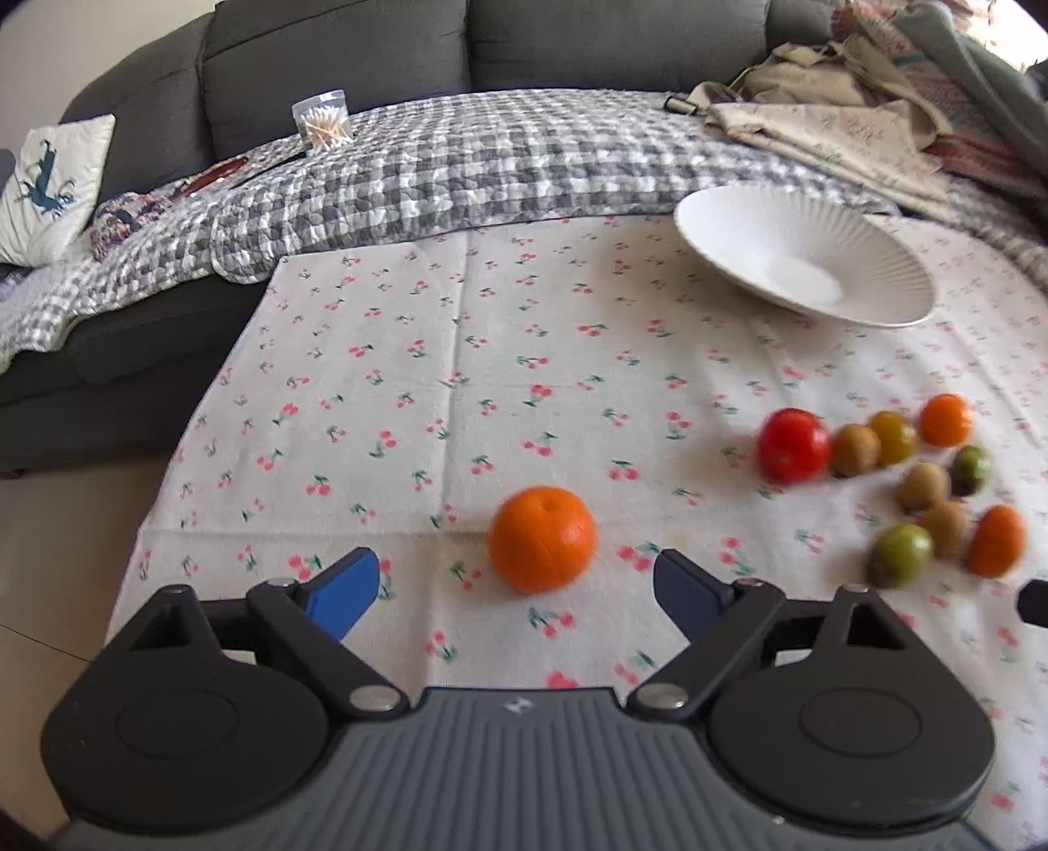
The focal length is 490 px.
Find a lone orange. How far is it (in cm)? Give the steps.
Pixel: (543, 537)
Edge pixels: (491, 564), (591, 514)
Span in pixels = √((591 - 491)² + (564 - 514)²) = 112 px
Real span ≈ 4.3 cm
Distance from the camera = focal length · real span / span in pixels = 490 · 4.3 / 112 = 18.8 cm
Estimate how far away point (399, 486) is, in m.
0.233
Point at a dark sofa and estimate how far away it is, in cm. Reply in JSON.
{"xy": [327, 52], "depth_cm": 65.7}
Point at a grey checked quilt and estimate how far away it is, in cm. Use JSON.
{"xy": [458, 171], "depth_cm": 40.0}
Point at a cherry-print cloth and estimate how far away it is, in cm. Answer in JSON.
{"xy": [458, 366], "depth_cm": 28.9}
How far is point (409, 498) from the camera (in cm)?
22.7
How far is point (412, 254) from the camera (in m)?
0.397
